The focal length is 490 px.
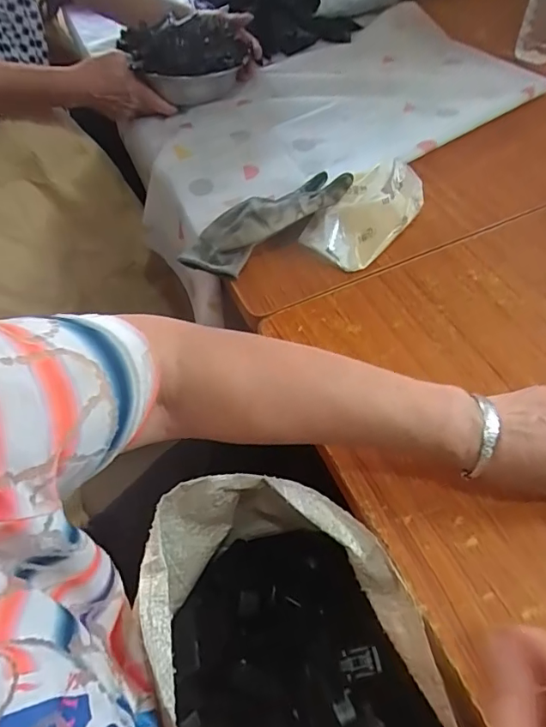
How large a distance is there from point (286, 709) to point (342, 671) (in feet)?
0.173

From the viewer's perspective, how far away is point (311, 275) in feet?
1.769

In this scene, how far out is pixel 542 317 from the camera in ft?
1.641

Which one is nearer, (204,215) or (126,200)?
(204,215)

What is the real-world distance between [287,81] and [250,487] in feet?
2.227

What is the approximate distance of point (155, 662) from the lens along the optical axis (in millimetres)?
330

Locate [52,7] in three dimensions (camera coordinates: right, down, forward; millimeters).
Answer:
(-472, -765, 1028)

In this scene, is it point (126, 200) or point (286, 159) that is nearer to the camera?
point (286, 159)

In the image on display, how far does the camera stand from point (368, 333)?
19.88 inches

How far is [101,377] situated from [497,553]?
0.321m

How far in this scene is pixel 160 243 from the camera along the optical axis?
71.4 cm

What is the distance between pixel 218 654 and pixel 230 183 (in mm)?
529

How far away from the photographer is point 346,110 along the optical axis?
719 millimetres

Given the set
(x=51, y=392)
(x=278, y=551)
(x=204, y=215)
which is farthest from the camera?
(x=204, y=215)

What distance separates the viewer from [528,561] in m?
0.376

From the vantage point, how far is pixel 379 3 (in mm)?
911

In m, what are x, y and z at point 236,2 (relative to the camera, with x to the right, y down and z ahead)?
(-0.066, -0.660, 0.872)

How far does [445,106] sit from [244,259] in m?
0.400

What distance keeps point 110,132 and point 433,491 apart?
0.725 metres

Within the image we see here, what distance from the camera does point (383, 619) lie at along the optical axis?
0.367 m

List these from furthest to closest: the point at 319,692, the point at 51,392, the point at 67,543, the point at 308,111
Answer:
1. the point at 308,111
2. the point at 319,692
3. the point at 67,543
4. the point at 51,392

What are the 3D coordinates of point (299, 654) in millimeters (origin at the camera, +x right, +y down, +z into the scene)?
(21, 238, 407)
